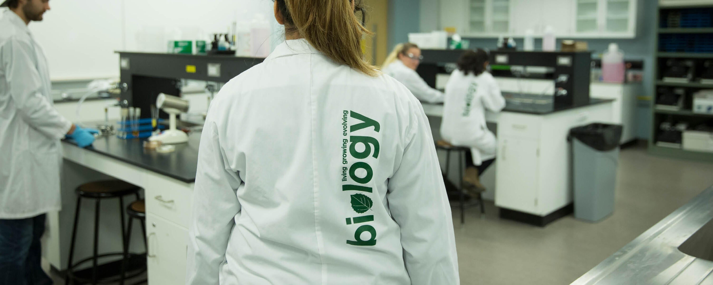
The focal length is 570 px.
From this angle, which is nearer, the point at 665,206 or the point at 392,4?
the point at 665,206

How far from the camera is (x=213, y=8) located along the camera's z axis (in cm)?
269

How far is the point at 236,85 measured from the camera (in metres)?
1.10

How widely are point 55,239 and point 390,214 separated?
2.40m

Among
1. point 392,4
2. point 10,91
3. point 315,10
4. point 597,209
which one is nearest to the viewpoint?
point 315,10

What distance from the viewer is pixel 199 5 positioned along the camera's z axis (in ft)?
8.96

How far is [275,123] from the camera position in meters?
1.06

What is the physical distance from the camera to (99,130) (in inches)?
118

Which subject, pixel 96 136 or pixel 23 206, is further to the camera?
pixel 96 136

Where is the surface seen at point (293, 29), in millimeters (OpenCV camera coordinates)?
(-123, -220, 1104)

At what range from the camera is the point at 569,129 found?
12.9 ft

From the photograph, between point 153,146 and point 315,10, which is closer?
point 315,10

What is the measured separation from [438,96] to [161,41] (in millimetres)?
2091

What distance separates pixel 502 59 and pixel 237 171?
363 centimetres

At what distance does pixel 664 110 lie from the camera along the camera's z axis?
235 inches

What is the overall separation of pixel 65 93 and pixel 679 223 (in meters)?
4.65

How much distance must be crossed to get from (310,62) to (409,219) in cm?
37

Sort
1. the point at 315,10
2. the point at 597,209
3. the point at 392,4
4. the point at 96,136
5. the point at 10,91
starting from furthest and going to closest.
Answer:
1. the point at 392,4
2. the point at 597,209
3. the point at 96,136
4. the point at 10,91
5. the point at 315,10

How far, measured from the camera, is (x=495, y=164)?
4492 mm

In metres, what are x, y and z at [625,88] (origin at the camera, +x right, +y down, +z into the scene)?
(2.93, -0.59, 6.20)

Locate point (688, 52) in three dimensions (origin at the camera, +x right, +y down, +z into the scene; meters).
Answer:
(3.39, -0.92, 5.80)

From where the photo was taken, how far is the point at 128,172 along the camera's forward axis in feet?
7.98

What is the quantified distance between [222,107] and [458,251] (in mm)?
2500
